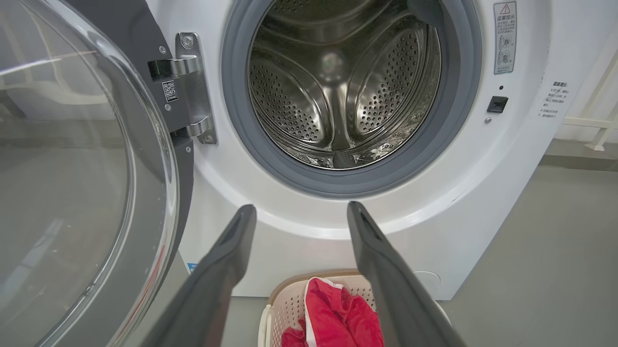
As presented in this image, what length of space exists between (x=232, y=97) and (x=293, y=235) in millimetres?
262

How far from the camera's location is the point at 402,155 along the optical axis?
1.247 feet

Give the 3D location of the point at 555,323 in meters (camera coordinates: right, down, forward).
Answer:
(0.595, 0.337, 0.528)

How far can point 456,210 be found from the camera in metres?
0.41

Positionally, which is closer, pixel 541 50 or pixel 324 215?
pixel 541 50

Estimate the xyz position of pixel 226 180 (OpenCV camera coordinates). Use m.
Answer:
(-0.141, -0.007, 0.395)

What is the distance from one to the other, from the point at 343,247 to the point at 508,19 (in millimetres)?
419

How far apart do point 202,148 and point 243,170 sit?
0.07 metres

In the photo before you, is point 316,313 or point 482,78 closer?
point 482,78

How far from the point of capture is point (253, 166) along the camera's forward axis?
1.284 ft

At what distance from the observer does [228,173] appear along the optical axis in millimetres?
391

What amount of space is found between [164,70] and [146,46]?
35 mm

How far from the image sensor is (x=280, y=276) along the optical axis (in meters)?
0.49

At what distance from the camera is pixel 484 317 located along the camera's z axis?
53.5 cm

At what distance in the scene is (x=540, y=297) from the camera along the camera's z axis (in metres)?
0.59

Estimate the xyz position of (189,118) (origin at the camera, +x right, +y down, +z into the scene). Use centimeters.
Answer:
(-15.8, -8.7, 30.4)

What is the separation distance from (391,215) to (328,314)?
21.3 centimetres

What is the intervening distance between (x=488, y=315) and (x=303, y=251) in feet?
1.57

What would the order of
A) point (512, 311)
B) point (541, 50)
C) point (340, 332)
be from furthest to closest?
point (512, 311) > point (340, 332) > point (541, 50)

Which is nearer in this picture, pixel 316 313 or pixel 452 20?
pixel 452 20

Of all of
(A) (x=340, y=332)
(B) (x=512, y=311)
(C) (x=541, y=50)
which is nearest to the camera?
(C) (x=541, y=50)

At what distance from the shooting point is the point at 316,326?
40.1 cm

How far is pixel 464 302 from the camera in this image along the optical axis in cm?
56.5
